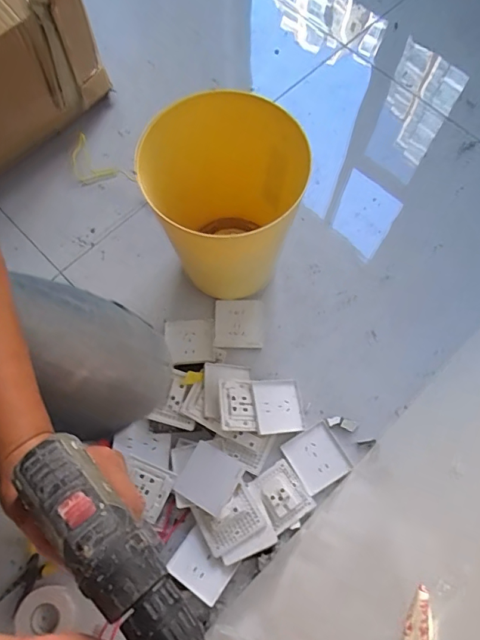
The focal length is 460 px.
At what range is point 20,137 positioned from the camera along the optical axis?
2.797 feet

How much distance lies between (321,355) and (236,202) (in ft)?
1.005

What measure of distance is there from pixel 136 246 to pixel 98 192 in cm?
13.8

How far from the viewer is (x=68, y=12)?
0.767 meters

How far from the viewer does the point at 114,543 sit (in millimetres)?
291

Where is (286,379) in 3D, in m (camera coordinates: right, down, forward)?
(0.078, 0.100, 0.775)

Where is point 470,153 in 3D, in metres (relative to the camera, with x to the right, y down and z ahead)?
(0.463, -0.334, 0.934)

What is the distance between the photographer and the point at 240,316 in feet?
2.684

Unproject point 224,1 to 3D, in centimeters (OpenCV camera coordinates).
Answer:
(-4.0, -81.2, 119.1)

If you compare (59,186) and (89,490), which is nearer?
(89,490)

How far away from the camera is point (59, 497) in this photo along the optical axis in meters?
0.298

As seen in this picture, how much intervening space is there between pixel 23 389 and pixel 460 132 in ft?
3.160

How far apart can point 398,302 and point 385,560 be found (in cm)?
42.1

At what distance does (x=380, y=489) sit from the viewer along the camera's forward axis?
714 mm

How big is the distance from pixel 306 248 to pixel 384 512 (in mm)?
465

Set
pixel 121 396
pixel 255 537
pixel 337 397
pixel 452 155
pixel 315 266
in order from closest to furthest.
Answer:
1. pixel 121 396
2. pixel 255 537
3. pixel 337 397
4. pixel 315 266
5. pixel 452 155

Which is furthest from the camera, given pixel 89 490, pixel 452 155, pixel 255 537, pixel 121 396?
pixel 452 155

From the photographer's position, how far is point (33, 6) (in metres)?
0.722

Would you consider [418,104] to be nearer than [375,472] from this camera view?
No

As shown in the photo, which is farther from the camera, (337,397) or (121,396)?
(337,397)

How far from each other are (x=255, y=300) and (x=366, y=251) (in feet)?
0.789

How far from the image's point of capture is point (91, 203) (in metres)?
0.891

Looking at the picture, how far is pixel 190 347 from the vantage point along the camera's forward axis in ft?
2.581
